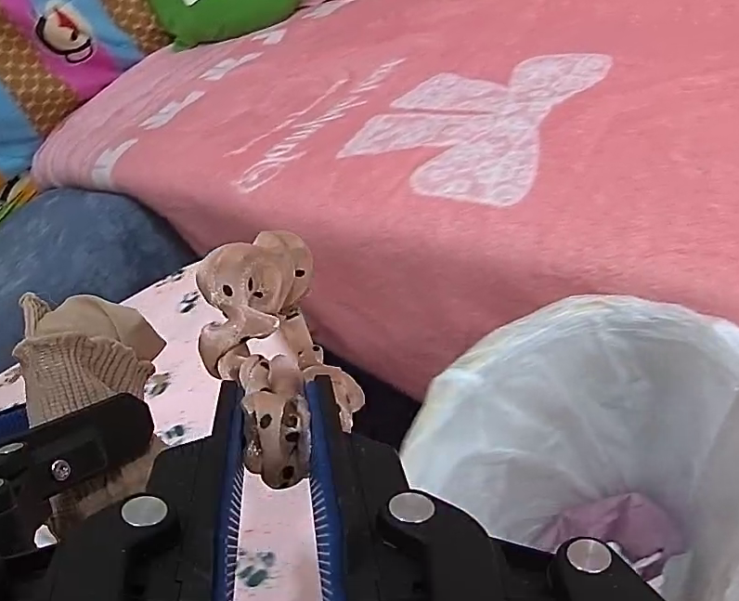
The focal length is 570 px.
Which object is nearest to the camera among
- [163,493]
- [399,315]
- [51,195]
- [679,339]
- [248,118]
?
[163,493]

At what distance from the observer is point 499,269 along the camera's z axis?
404 millimetres

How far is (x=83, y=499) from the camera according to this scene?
0.430ft

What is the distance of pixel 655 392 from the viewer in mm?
371

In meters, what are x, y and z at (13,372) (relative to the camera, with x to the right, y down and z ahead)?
(-0.383, 0.086, 0.539)

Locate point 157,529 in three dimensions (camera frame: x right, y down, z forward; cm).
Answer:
(-2.8, 3.2, 7.1)

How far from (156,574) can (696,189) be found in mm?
411

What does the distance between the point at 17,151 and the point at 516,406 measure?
1.05m

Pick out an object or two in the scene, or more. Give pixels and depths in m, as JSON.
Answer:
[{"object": "white bag", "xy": [626, 436], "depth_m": 0.412}, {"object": "sock", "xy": [78, 353], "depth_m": 0.153}, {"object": "peach dotted scrunchie", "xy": [262, 325], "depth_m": 0.129}]

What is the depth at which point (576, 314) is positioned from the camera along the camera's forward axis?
35.7 cm

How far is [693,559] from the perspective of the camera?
0.37 meters

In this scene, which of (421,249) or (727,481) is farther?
(421,249)

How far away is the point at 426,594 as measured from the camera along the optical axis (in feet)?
0.22

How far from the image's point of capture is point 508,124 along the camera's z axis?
501 mm

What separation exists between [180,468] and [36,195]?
1.18 meters

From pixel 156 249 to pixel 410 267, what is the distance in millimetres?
520

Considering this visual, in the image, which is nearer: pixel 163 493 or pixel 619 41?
pixel 163 493

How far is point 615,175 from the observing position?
1.319ft
